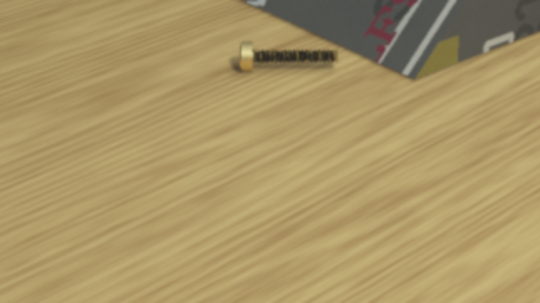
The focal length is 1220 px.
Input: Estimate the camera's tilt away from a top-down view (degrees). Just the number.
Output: 62
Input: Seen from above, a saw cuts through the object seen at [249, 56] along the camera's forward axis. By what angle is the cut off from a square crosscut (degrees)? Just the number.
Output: 2
